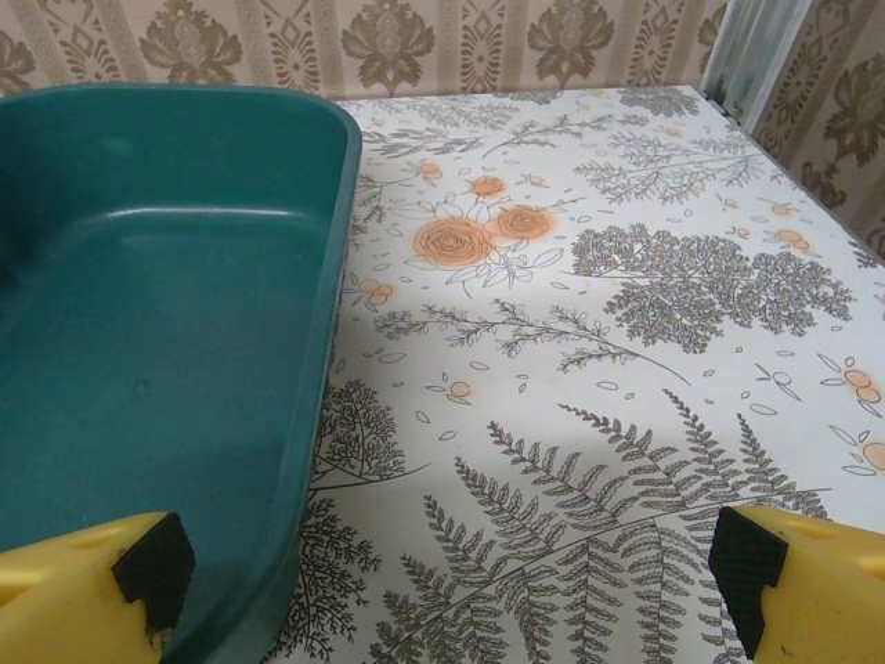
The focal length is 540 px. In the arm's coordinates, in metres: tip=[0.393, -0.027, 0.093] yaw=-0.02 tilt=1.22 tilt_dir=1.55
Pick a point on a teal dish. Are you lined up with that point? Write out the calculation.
Teal dish: pixel (324, 303)
Spot straight below the gripper: (449, 657)
Error right in the image ~ -0.034 m
Error up in the image ~ 0.071 m
Image right, in the arm's axes = (cos(yaw), sin(yaw)) = (cos(-0.02), sin(-0.02)) = (1.000, -0.020)
Image up, in the arm's axes = (-sin(yaw), cos(yaw)) = (0.020, 1.000)
Move = error right * image right + error up * image up = -0.034 * (1.000, -0.020) + 0.071 * (0.020, 1.000) = (-0.033, 0.072) m
New position = tip + move = (0.393, -0.027) + (-0.033, 0.072) = (0.360, 0.045) m
Distance to move = sqrt((-0.033)**2 + 0.072**2) = 0.079 m
Lined up (within 0.02 m)? 0.079 >= 0.02, so no
